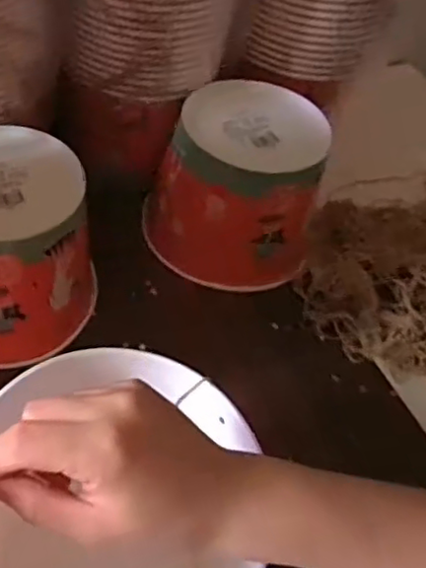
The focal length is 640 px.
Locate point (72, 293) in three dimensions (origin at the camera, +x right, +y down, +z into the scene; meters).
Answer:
(-0.118, 0.007, 0.526)

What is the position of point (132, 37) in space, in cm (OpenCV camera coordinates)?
(-6.6, -20.6, 50.9)

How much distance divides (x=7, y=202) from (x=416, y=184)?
49.1 cm

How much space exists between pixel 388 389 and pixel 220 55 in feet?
1.084

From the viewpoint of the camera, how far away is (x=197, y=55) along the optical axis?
0.553 m

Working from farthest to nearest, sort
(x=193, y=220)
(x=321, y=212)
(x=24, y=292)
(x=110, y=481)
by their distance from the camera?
(x=321, y=212) > (x=193, y=220) > (x=24, y=292) > (x=110, y=481)

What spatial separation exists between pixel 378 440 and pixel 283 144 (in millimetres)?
258

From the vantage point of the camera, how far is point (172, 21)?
503 millimetres

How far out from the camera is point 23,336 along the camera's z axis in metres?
0.500

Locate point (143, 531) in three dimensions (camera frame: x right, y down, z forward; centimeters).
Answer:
(-2.9, 9.8, 26.6)

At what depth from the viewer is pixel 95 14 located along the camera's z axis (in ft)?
1.630

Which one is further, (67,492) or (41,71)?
(41,71)

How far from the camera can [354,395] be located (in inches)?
22.98

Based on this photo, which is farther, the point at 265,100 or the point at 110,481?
the point at 265,100

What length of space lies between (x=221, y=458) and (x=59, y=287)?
9.30 inches

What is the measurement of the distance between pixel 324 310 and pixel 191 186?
0.167m

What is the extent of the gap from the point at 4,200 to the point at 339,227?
334 mm

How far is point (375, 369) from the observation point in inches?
23.57

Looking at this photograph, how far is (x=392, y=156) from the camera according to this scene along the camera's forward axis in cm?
105.7

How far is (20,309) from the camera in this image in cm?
47.8

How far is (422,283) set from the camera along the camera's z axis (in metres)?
0.589

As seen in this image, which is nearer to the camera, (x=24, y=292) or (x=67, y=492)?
(x=67, y=492)

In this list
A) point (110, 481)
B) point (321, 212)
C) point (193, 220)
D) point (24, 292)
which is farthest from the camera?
point (321, 212)
